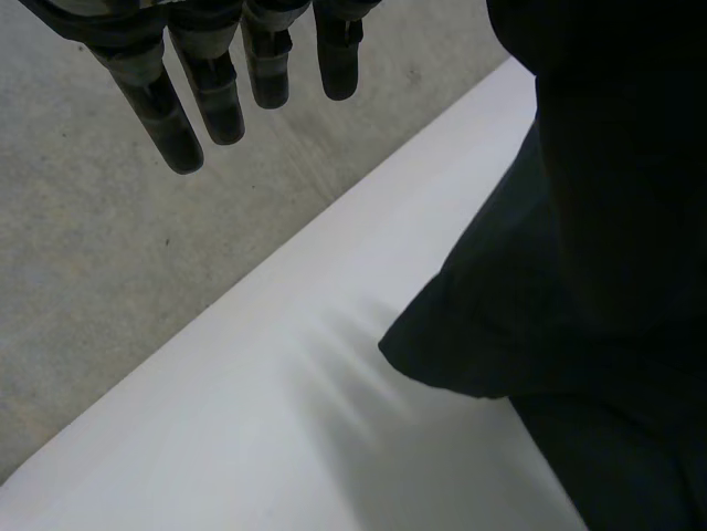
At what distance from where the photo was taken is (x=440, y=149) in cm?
55.5

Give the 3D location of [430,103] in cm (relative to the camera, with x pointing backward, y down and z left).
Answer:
(-65.7, -25.2, -11.5)

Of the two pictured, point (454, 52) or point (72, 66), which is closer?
point (72, 66)

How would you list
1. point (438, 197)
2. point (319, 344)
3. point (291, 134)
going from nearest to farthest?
1. point (319, 344)
2. point (438, 197)
3. point (291, 134)

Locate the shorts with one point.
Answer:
(597, 332)

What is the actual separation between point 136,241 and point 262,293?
17.1 centimetres

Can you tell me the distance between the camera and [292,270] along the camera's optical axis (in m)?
0.515

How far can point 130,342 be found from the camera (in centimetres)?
54.9

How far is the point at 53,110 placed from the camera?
0.465 m

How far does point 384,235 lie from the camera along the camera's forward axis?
0.453 m

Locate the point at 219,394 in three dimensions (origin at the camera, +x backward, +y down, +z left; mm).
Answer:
(-390, 113, 122)

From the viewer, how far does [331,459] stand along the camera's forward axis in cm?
25.7

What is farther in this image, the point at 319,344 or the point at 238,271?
the point at 238,271

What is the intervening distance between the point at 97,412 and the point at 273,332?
27.4cm

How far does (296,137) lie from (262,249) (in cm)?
15.8

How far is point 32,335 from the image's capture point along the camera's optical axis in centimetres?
50.3

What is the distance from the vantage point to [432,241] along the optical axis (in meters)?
0.392

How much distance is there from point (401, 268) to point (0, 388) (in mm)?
489
